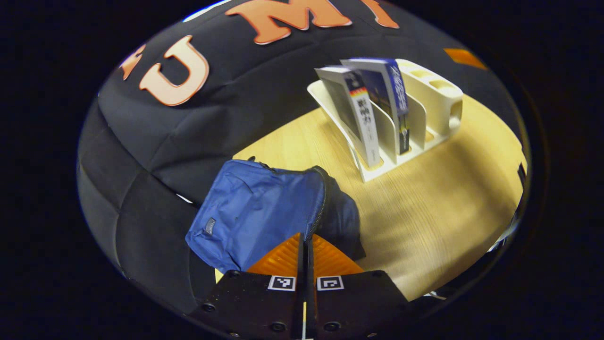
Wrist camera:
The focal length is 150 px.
I'd like the distance from the camera to the wooden table near (424, 212). Answer in a sentence. Answer: The camera's distance to the wooden table near (424, 212) comes out to 0.204 m.
Estimate the distance from the camera to the grey-spined book near (363, 120). Answer in a sentence. Answer: From where the picture was taken, the grey-spined book near (363, 120) is about 0.204 m away.
How much is the distance from the grey-spined book near (363, 120) to the point at (282, 72)? Answer in a sentence. Answer: The 3D distance between the grey-spined book near (363, 120) and the point at (282, 72) comes to 0.410 m.
